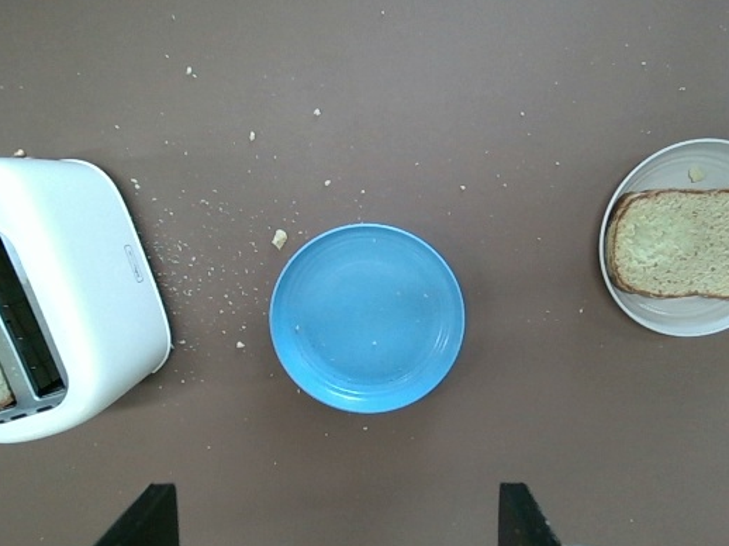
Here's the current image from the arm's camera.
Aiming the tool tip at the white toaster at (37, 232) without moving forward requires twenty-four centimetres to the left and eight centimetres up.
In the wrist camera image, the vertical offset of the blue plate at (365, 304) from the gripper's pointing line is one centimetre up.
